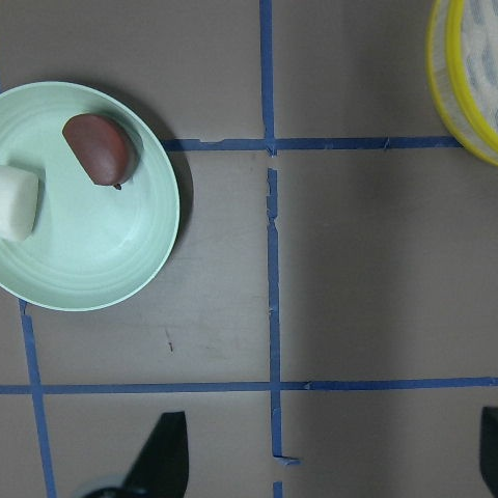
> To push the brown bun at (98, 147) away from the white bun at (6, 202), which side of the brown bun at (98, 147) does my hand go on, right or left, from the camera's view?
left
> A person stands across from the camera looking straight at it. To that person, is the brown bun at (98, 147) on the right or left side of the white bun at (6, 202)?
left
